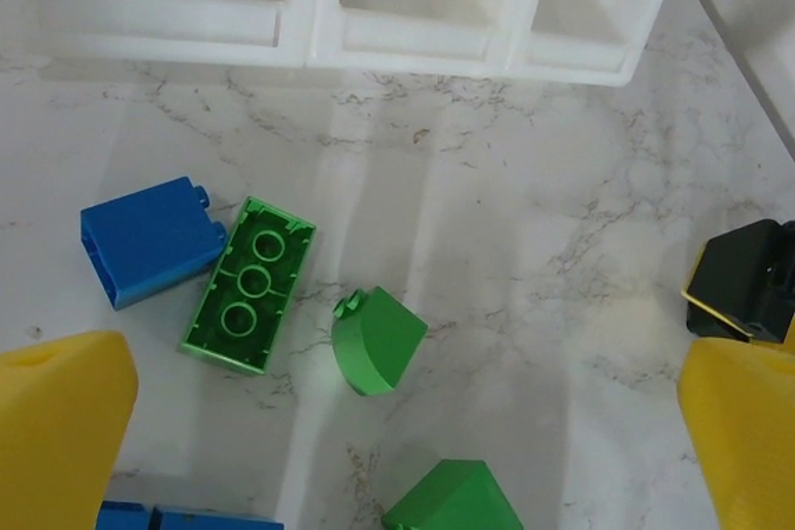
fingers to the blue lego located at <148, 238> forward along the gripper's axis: 0.088 metres
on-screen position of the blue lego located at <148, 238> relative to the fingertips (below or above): Above
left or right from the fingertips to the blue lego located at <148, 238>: Left
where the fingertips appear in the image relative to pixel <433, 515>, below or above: Above
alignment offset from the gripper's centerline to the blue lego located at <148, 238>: 0.091 metres left and 0.035 metres down
